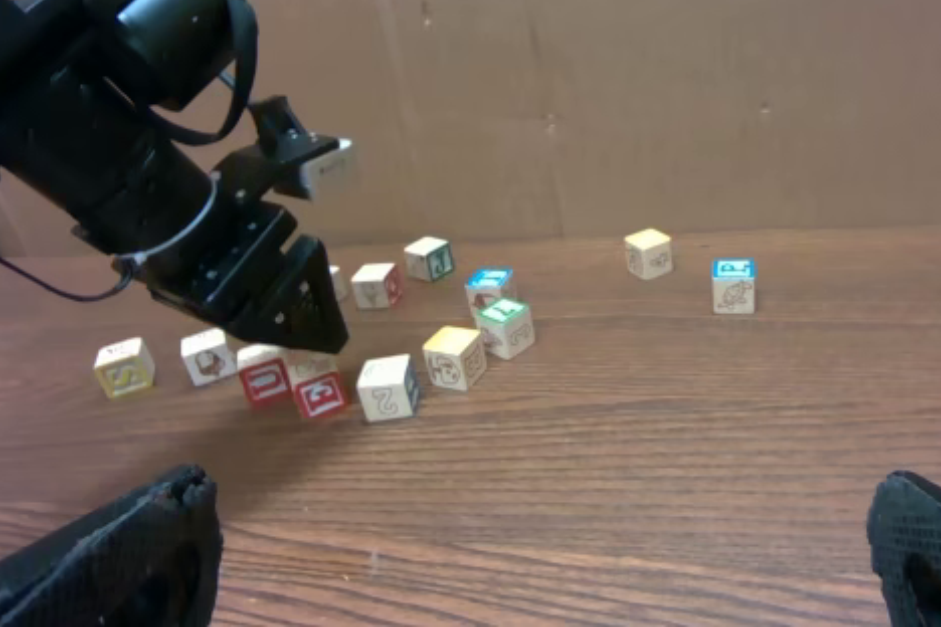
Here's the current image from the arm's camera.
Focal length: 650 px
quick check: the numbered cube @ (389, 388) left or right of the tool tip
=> left
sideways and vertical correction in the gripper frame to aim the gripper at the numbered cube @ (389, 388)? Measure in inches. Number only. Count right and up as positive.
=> [-4.3, -6.8]
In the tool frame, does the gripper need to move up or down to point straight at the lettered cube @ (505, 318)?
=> down
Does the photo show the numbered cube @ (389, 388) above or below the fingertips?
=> above
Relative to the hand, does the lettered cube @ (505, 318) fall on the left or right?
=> left
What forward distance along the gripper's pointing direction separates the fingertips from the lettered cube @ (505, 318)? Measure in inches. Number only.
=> 13.1
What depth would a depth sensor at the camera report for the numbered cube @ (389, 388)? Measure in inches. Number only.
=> 16.2
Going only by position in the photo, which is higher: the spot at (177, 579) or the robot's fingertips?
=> the robot's fingertips
